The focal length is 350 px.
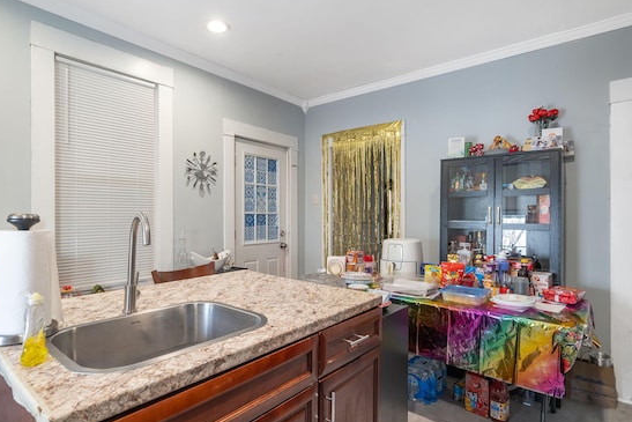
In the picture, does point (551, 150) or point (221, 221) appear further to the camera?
point (221, 221)

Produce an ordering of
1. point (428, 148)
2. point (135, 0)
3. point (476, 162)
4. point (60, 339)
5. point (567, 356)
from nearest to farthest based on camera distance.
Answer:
point (60, 339) → point (567, 356) → point (135, 0) → point (476, 162) → point (428, 148)

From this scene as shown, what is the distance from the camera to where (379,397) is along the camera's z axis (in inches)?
57.0

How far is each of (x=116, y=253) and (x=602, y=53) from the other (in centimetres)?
395

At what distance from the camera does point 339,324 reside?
1.22m

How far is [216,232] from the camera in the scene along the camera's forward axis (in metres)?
3.33

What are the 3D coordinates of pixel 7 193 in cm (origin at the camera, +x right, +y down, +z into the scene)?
(-193, -11, 210)

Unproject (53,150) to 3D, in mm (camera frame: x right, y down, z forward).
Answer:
(-1781, -407, 2306)

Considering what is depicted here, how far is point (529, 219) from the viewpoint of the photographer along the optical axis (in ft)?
9.03

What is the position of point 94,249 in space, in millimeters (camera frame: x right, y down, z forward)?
(-1660, 286, 2531)

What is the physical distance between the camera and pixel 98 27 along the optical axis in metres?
2.54

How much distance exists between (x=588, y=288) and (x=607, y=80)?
1.54 m

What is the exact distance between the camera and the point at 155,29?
8.83 ft

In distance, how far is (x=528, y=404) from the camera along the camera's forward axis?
2439mm

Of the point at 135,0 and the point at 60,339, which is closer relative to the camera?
the point at 60,339

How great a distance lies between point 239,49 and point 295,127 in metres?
1.37

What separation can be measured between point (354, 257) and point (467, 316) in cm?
94

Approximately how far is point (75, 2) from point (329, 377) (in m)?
2.85

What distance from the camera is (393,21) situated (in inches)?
104

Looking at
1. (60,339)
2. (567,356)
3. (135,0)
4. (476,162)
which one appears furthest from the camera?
(476,162)

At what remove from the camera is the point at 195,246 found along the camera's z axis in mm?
3147

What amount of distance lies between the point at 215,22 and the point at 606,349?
372cm

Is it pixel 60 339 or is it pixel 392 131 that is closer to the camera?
pixel 60 339
